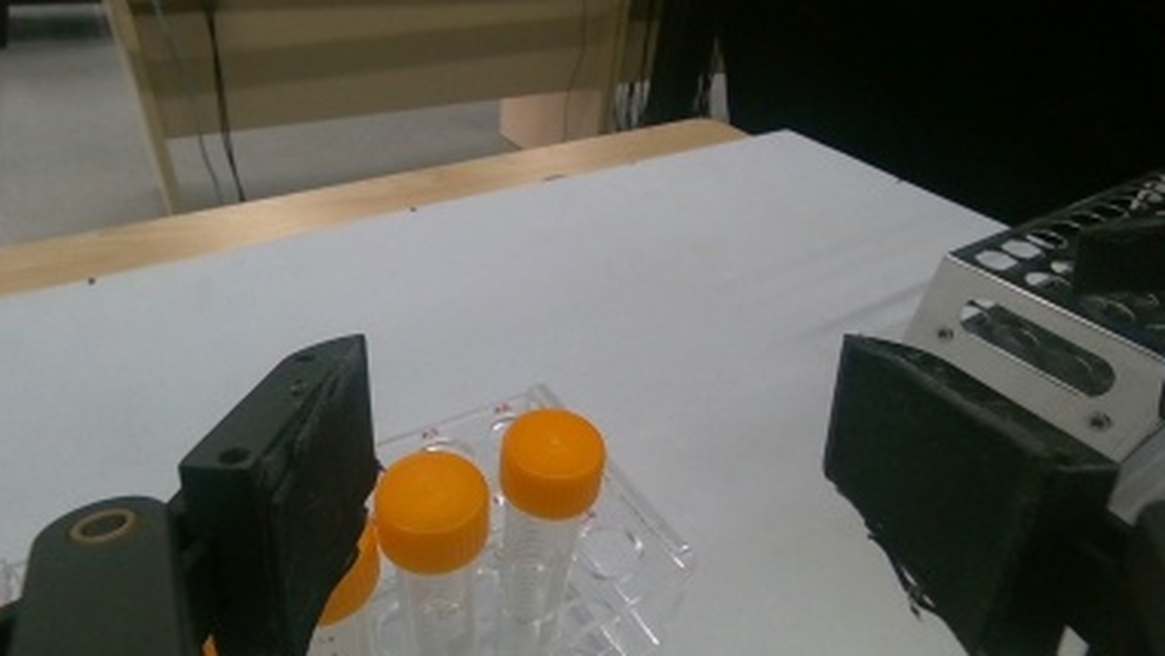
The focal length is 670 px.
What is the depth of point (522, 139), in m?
2.320
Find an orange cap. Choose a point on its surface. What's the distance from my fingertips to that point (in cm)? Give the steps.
Where the fingertips would meet: pixel (592, 379), depth ≈ 11.2 cm
Orange cap: pixel (553, 446), depth ≈ 13.1 cm
Forward = object depth − fingertip depth = 13.1 − 11.2 = 1.9 cm
Right of the fingertips ≈ -0.6 cm
Down from the fingertips ≈ 1.3 cm
Total distance = √(forward² + right² + down²) = √(1.9² + (-0.6)² + 1.3²) = 2.4 cm
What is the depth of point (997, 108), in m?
0.998
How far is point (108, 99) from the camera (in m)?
2.559
